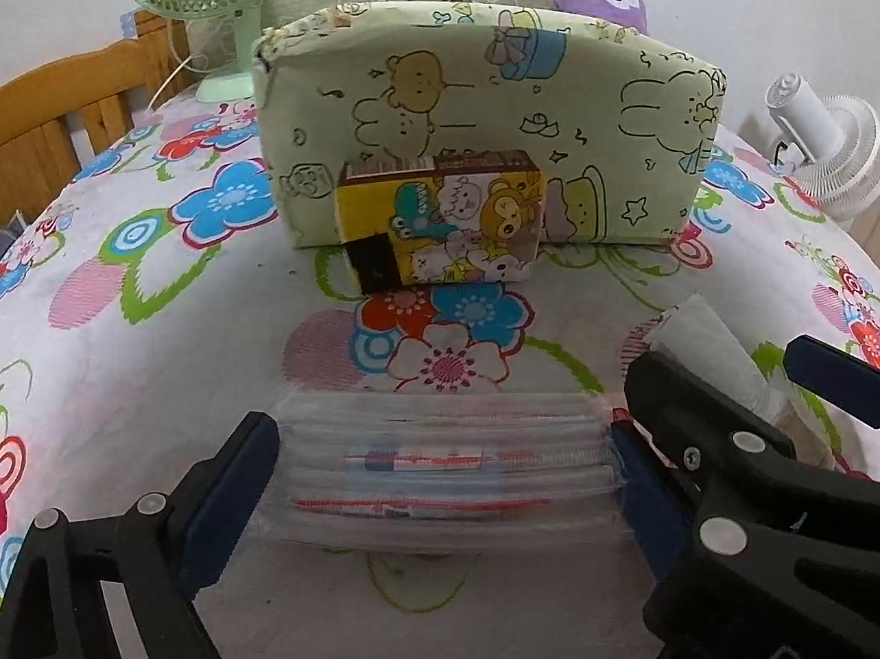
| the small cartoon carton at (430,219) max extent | 73 mm |
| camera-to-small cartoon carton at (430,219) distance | 145 mm |
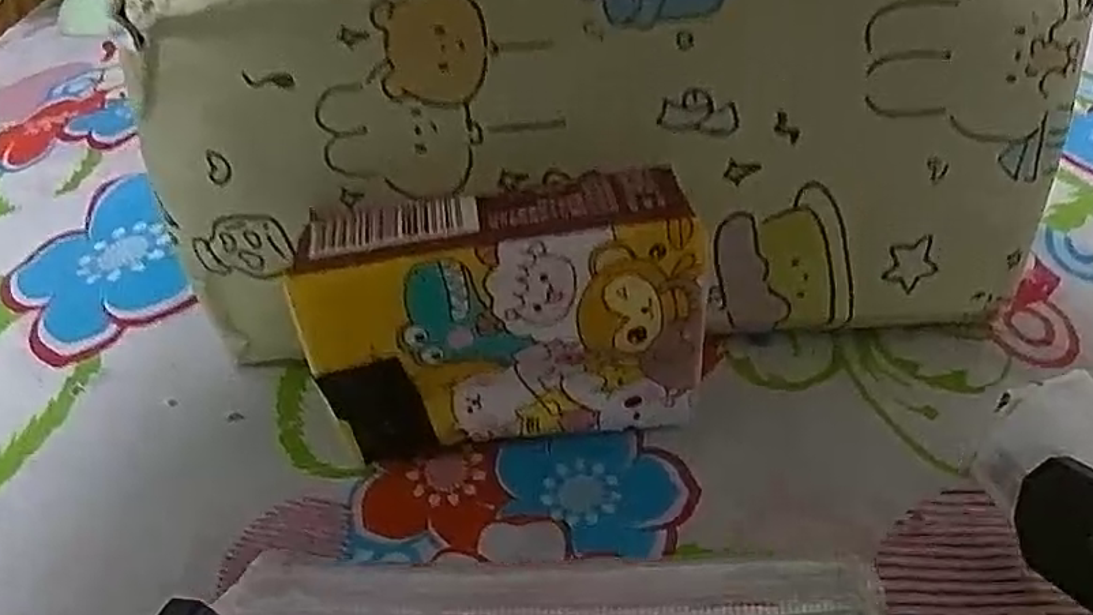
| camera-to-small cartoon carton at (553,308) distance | 146 mm |
